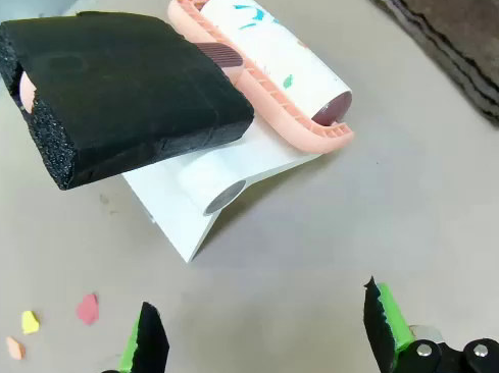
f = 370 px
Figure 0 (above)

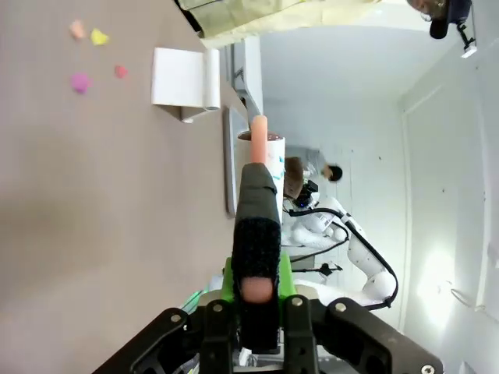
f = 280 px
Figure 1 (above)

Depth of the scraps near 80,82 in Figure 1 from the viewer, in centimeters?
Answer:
24.5
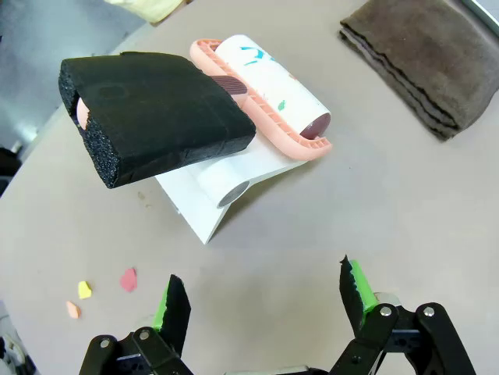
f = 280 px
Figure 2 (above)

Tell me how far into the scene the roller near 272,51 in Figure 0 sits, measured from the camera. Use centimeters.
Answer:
19.6
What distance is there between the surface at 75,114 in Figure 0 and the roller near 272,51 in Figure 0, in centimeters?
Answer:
12.8
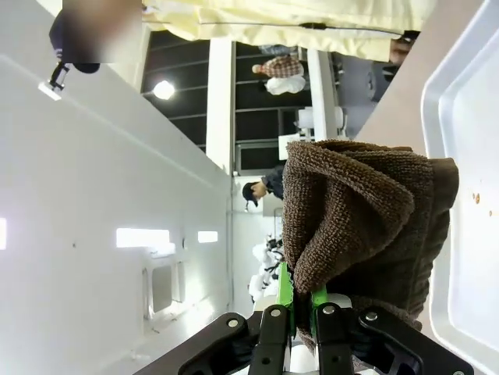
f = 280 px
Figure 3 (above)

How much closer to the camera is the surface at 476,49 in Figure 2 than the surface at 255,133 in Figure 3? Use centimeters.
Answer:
601.7
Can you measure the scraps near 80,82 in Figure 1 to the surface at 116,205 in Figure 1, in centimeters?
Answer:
15.7
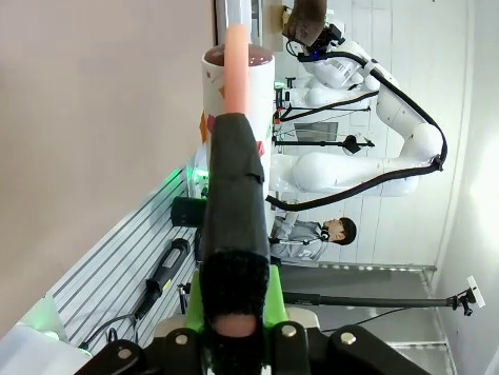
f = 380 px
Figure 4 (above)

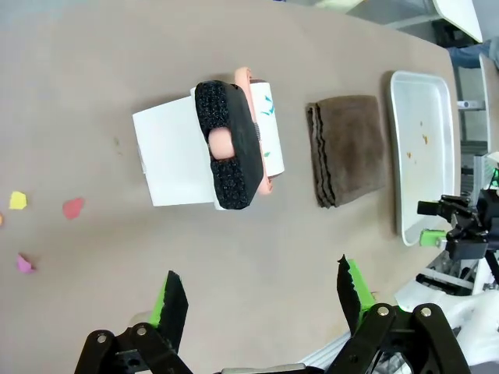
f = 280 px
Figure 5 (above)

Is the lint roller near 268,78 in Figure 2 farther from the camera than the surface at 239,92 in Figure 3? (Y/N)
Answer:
N
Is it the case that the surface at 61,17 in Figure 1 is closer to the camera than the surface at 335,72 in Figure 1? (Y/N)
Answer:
Y
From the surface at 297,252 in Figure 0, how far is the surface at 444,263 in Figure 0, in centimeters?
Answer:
10.1
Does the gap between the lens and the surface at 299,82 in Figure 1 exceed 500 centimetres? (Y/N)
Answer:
N
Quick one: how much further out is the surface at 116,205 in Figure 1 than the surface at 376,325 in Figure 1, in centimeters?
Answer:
23.7
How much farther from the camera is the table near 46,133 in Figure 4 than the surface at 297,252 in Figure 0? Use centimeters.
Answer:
4.7
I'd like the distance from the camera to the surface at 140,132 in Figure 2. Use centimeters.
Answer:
10.2
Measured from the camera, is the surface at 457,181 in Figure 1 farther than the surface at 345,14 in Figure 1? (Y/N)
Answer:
Y
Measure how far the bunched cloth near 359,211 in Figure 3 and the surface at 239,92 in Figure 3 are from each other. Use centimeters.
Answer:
666.7
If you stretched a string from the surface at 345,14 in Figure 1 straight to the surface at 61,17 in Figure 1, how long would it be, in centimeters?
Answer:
78.9
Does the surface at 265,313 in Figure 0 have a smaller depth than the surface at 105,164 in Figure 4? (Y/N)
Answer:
Y
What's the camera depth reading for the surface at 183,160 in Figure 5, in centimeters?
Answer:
26.0
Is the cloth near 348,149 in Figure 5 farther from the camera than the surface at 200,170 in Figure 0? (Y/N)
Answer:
Y
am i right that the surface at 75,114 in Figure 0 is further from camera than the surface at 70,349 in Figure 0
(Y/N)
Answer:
N
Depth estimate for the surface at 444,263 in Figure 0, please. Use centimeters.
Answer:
21.9
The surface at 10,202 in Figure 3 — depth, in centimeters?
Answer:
125.1
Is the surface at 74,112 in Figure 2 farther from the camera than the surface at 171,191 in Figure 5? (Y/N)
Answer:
N
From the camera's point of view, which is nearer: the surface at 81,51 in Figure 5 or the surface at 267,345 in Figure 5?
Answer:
surface at 81,51 in Figure 5
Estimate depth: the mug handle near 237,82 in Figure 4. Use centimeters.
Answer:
17.8
